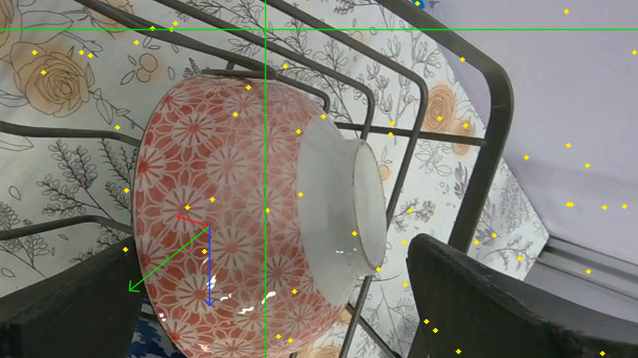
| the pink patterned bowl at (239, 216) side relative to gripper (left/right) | left |
